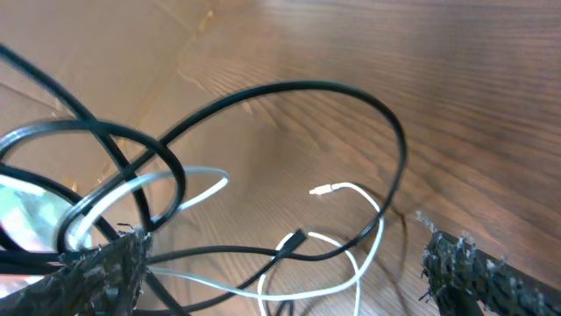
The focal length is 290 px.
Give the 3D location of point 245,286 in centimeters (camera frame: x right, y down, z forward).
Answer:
(-3.4, 14.0, 30.5)

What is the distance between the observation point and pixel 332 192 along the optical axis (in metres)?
0.287

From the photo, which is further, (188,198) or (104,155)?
(104,155)

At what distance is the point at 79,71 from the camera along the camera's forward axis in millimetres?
731

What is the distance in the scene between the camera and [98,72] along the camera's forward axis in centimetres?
75.4

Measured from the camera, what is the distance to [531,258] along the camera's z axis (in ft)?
0.563

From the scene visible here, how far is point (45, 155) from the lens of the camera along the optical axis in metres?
0.758

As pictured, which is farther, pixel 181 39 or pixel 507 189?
pixel 181 39

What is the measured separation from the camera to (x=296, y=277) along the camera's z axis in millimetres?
271

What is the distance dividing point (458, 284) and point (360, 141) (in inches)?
8.96

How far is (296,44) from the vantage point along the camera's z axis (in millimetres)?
456

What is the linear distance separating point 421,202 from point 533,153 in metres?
0.080

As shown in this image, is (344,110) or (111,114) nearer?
(344,110)

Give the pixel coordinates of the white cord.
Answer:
(353, 184)

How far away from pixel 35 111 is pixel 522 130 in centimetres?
94.7

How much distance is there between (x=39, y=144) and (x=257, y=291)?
0.775 meters

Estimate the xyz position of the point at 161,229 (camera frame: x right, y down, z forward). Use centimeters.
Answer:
(-19.5, 12.3, 47.6)

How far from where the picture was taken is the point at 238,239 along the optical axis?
1.136 feet
